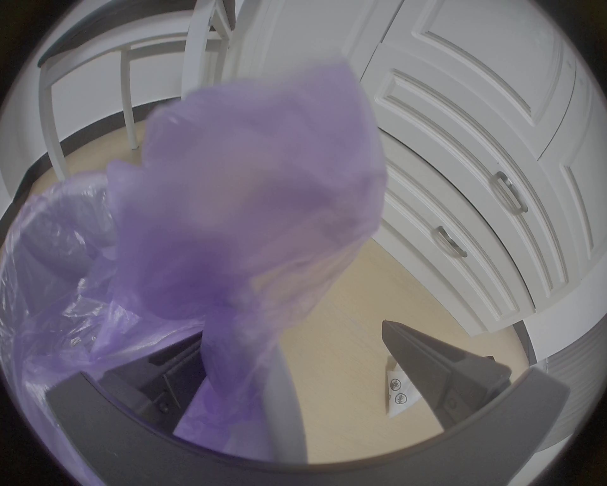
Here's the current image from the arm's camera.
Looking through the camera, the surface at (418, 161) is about 289 mm away.
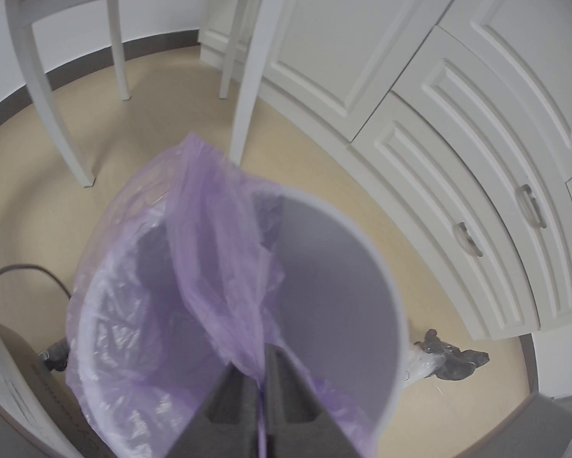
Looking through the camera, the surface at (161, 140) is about 429 mm away.
